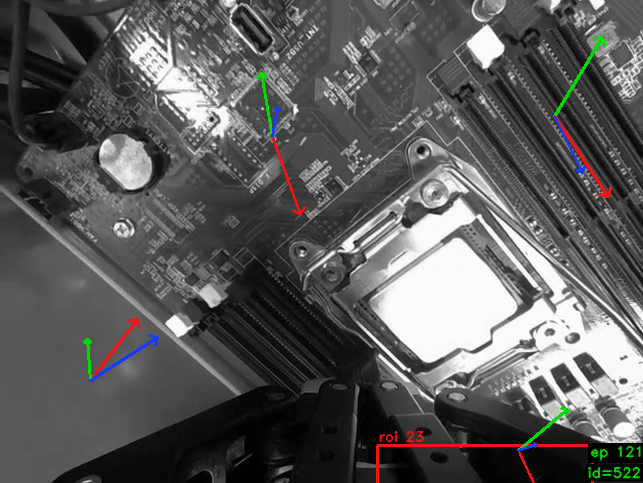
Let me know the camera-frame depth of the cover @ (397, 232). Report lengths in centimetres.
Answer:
13.5cm
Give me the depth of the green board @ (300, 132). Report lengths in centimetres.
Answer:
13.2cm
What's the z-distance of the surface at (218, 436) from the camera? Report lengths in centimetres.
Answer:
8.5cm
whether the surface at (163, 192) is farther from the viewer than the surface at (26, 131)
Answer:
yes
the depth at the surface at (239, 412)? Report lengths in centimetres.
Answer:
9.4cm
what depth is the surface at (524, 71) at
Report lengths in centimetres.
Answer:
11.5cm
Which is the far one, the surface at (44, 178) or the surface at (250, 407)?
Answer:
the surface at (44, 178)
